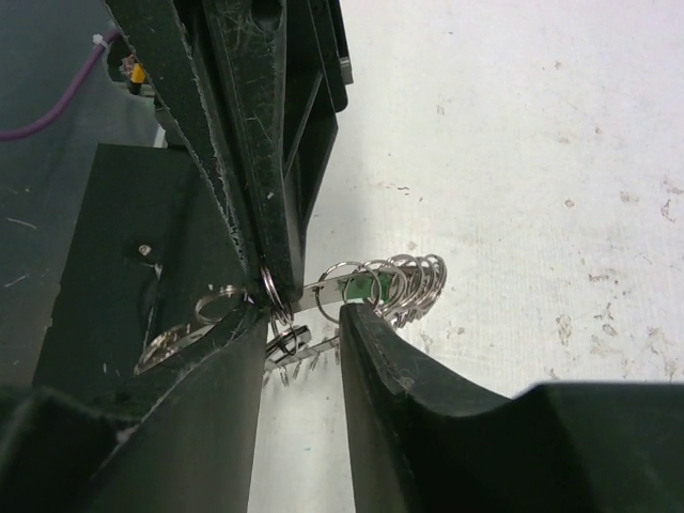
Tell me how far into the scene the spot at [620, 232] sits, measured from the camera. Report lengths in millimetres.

369

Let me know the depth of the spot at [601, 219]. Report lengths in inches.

14.6

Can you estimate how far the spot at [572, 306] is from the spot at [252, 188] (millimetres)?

293

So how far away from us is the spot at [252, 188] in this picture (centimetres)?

13.0

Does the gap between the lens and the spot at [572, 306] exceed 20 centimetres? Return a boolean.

true

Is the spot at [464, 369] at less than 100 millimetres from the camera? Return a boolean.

false

